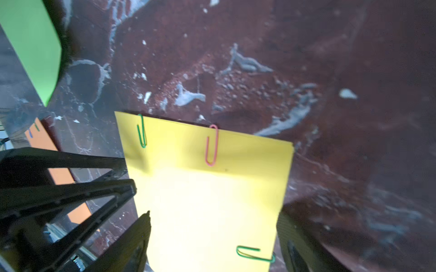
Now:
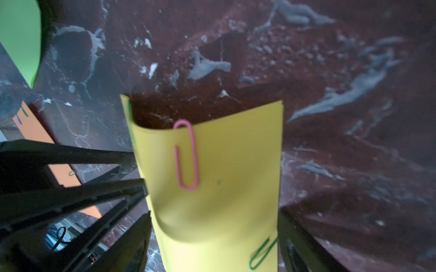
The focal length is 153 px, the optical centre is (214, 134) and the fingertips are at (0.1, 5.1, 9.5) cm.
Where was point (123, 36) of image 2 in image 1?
[125, 70]
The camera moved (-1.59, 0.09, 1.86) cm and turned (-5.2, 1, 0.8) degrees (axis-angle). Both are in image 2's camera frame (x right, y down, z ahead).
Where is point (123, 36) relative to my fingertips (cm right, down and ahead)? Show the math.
Same point in image 1: (125, 70)
Lens distortion: small, but non-square pixels can throw off triangulation
Depth ≈ 10.0 cm
Right of the camera ≈ -5.9 cm
Down from the camera ≈ -5.9 cm
Offset = (right, down, depth) − fingertips = (-5.9, -5.9, 10.0) − (0.1, 5.1, 9.5) = (-6.0, -11.0, 0.5) cm
Between the fingers? no
